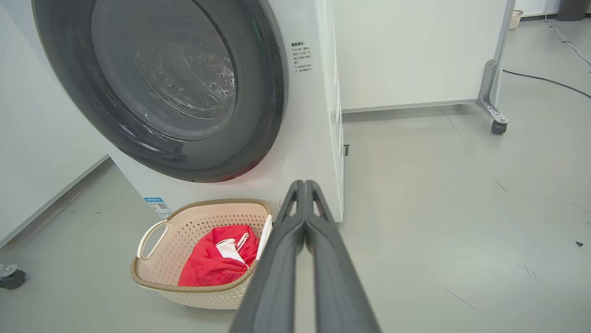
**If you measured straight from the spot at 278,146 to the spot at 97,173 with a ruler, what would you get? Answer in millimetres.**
Approx. 1205 mm

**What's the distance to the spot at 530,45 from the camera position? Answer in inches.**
Approx. 62.2 in

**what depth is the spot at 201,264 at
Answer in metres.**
Approx. 0.451 m

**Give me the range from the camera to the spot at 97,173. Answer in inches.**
Approx. 45.3 in

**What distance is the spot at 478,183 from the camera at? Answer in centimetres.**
Approx. 64.7 cm

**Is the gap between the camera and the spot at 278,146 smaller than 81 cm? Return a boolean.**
True

